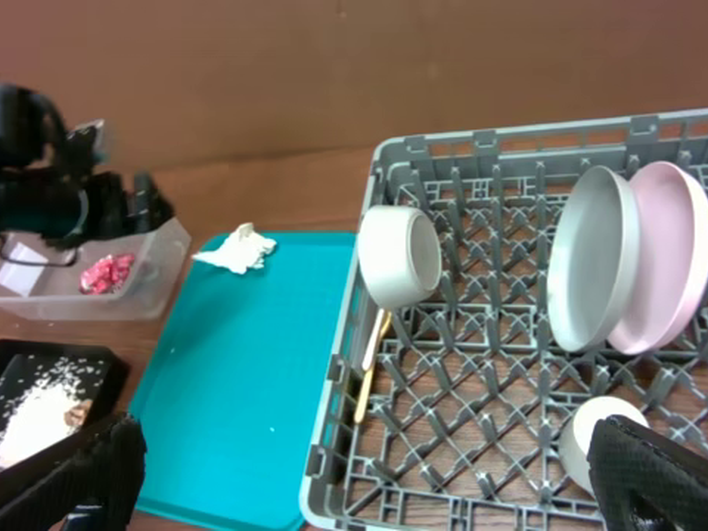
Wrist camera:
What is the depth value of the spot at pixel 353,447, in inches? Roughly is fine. about 21in
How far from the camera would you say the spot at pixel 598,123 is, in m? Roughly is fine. about 0.58m
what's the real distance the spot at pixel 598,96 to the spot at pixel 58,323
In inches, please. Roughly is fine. about 37in
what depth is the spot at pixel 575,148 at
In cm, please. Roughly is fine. about 62cm
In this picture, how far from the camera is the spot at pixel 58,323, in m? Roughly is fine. about 0.83m
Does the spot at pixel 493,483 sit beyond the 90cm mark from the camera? no
